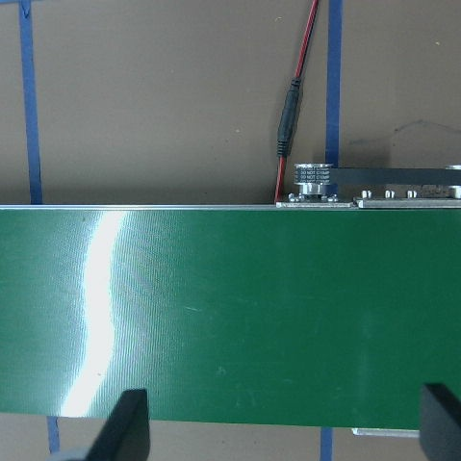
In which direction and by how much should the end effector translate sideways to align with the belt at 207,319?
Left 4.0 centimetres

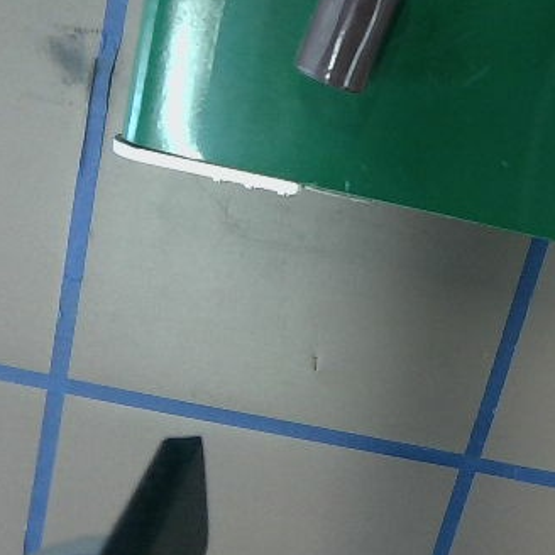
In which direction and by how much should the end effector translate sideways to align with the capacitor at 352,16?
Left 2.2 centimetres

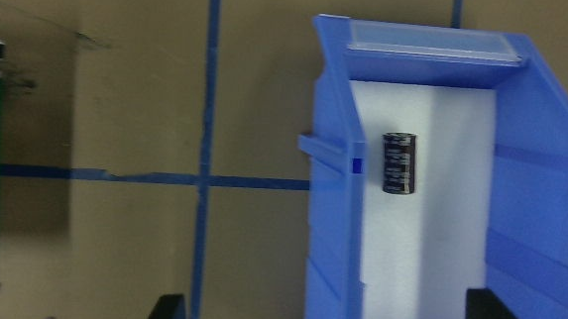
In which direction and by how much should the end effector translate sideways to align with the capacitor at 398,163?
Right 9.0 centimetres

